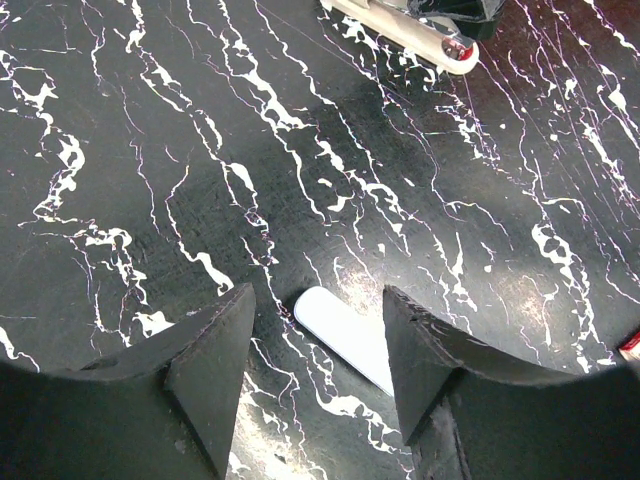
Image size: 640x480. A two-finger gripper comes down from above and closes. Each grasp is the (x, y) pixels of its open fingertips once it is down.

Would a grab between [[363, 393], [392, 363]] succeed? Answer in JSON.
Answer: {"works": true}

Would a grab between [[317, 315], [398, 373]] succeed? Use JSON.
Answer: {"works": false, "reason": "finger_hits_object"}

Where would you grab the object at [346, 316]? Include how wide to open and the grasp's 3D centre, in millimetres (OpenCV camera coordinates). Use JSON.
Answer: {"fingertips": [[322, 361], [365, 305]], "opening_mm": 50, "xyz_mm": [16, 64, 279]}

